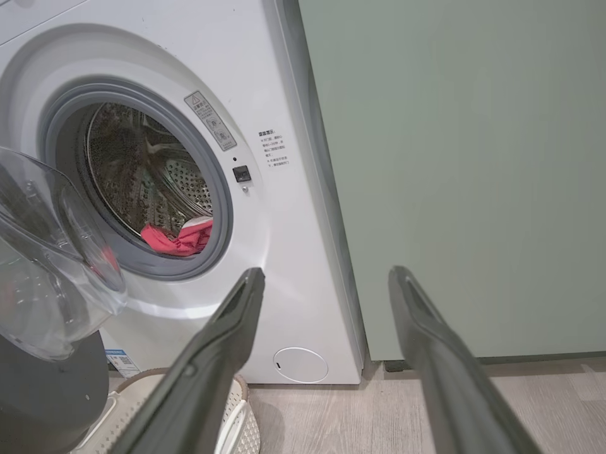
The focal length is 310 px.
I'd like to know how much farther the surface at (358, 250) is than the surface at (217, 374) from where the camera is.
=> roughly 42.2 cm
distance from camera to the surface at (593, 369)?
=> roughly 53.9 cm
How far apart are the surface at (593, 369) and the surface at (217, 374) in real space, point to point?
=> roughly 80.3 cm
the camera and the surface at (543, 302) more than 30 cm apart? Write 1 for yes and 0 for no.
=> 1
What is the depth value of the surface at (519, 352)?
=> roughly 51.6 cm
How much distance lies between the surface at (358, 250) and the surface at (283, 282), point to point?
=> roughly 14.3 cm
